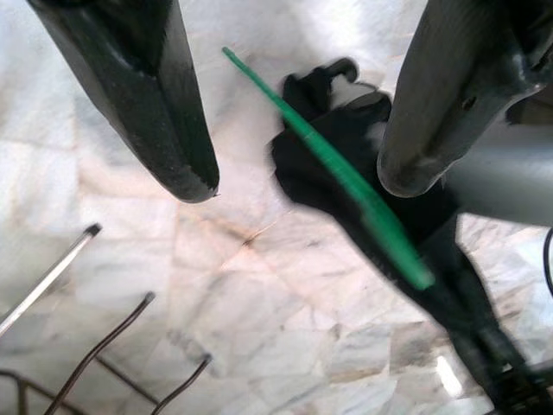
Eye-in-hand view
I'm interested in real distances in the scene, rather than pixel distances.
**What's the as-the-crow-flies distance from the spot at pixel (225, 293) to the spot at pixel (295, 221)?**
Approximately 34.7 centimetres.

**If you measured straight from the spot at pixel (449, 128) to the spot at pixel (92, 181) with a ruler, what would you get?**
Approximately 91.8 centimetres.

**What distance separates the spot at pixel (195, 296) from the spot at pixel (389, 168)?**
Approximately 108.7 centimetres.

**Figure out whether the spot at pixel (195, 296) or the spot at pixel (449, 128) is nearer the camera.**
The spot at pixel (449, 128).

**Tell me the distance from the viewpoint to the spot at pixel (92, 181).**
Approximately 83.9 centimetres.

